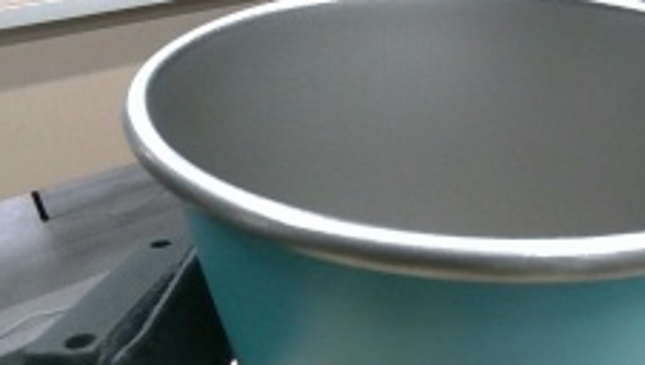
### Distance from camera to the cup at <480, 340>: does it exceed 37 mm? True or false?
true

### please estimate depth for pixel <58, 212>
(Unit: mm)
It's 2212 mm away.

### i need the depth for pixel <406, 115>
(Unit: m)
0.122 m from the camera.

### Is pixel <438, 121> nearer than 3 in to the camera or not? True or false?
false

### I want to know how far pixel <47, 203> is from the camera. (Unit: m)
Approximately 2.284 m.

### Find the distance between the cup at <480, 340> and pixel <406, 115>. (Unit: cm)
About 7.7 cm, straight-line.

